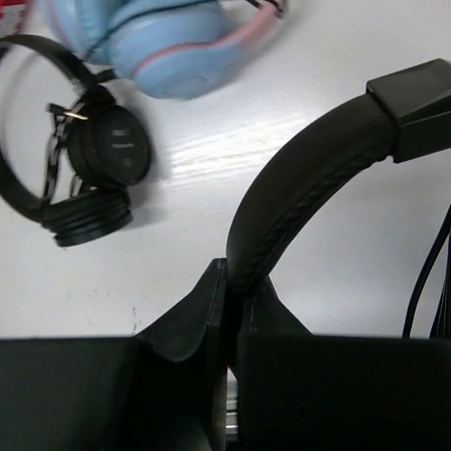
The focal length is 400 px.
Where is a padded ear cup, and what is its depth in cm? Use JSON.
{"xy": [146, 43], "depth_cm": 26.1}
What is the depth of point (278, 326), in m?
0.087
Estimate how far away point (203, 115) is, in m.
0.338
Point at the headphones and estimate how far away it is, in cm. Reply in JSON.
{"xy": [106, 141], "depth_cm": 30.2}
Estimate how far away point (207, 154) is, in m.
0.345
